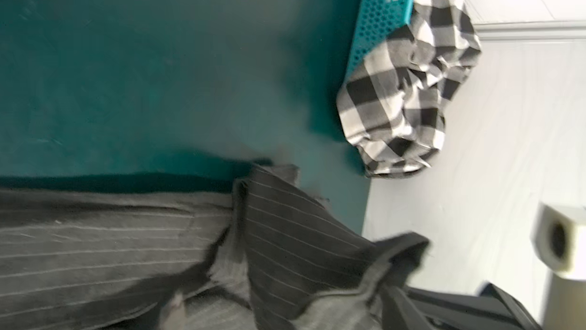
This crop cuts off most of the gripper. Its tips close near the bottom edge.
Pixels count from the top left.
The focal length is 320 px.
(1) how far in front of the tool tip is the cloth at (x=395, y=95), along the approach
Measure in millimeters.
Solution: 374 millimetres in the pointing direction.
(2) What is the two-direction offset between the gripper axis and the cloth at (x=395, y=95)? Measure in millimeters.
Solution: Move 170 millimetres to the right and 77 millimetres down.
